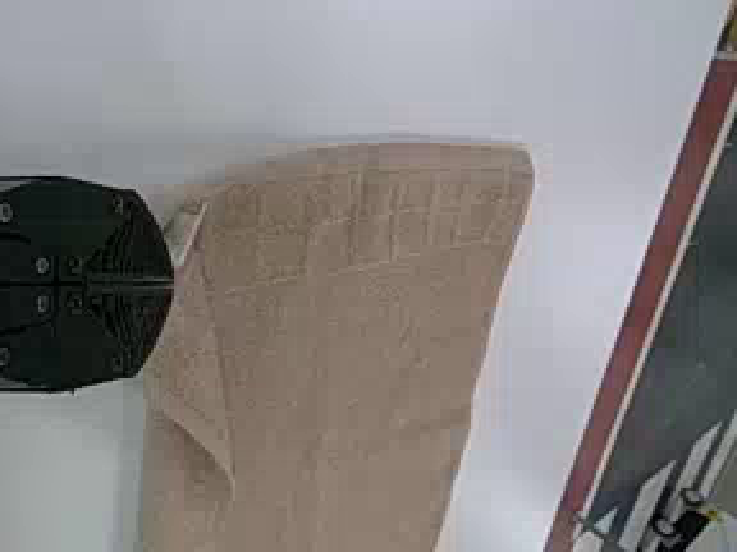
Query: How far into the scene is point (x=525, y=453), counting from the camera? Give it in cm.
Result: 58.5 cm
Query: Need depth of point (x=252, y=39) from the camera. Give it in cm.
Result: 23.8 cm
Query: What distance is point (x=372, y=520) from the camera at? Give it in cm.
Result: 44.6 cm
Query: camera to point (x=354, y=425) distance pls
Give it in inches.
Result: 15.1 in
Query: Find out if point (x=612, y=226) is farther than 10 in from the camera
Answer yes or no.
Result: yes
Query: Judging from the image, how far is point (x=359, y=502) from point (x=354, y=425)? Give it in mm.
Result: 83 mm
